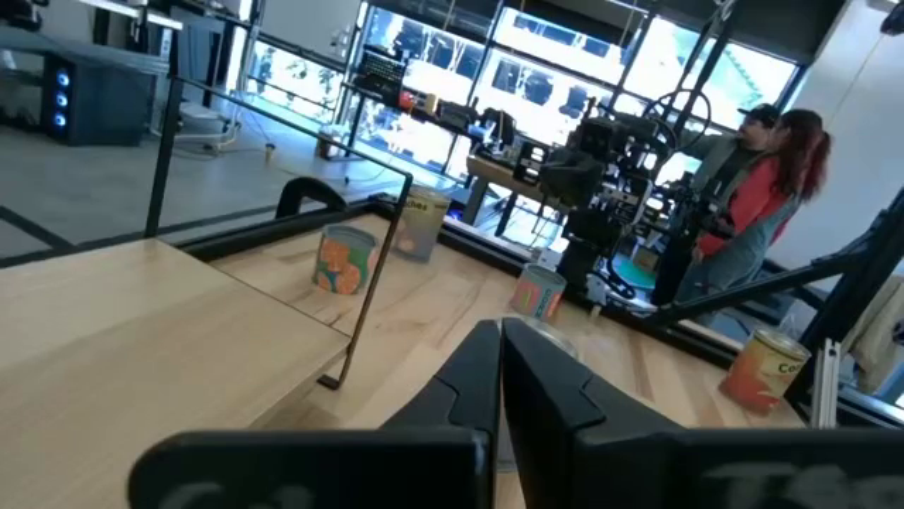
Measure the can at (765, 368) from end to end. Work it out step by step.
Physical span ≈ 10.6 cm
Opposite edges: (741, 405), (786, 337)
Apparent span = √((786 − 741)² + (405 − 337)²) = 82 px
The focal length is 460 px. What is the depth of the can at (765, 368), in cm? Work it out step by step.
Depth = focal length × physical span ÷ apparent span = 460 × 10.6 ÷ 82 = 59.5 cm
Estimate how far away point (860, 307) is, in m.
0.637
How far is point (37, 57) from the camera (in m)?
2.729
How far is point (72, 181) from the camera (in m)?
2.400
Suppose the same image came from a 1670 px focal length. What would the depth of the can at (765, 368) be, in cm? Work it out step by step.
Depth = focal length × physical span ÷ apparent span = 1670 × 10.6 ÷ 82 = 215.9 cm
